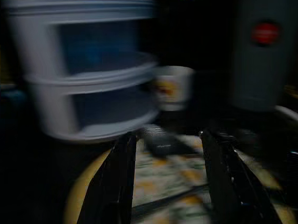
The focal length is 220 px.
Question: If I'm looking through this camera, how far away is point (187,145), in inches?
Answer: 11.5 inches

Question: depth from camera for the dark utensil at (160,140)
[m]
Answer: 0.298 metres

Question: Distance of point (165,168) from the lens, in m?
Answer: 0.250 metres

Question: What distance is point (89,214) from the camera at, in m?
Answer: 0.064 metres

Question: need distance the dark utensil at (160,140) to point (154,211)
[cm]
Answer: 11.4 centimetres

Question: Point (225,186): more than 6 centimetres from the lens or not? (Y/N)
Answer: Y

